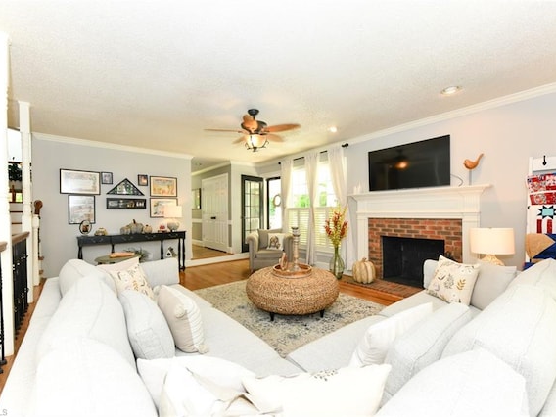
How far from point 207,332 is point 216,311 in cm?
34

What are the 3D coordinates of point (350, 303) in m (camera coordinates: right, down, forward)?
(0.90, 1.17, 3.19)

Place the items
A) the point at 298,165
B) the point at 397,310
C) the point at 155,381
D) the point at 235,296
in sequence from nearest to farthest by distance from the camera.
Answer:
1. the point at 155,381
2. the point at 397,310
3. the point at 235,296
4. the point at 298,165

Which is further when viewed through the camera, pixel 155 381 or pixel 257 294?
pixel 257 294

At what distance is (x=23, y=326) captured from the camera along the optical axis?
89.2 inches

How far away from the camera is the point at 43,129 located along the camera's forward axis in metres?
3.91

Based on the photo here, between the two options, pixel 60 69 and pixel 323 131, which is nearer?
pixel 60 69

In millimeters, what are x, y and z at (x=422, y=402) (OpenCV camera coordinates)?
(326, 438, 585)

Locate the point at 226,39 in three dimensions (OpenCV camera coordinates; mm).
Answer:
(-370, -1220, 1873)

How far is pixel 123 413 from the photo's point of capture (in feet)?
1.77

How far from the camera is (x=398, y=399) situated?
63cm

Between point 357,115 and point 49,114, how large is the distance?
3.94m

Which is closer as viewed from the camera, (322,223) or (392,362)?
(392,362)

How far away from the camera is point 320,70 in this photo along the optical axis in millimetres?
2316

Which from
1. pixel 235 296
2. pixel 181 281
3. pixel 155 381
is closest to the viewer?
pixel 155 381

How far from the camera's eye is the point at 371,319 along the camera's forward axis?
6.08 ft

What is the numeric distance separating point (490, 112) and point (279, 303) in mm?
3302

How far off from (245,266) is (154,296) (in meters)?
3.46

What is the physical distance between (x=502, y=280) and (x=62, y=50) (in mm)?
3780

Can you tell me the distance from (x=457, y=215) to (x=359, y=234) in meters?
1.47

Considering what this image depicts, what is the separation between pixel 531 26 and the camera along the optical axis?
1773 mm

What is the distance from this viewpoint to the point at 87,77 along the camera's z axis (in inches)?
94.7

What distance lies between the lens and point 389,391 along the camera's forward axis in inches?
36.3
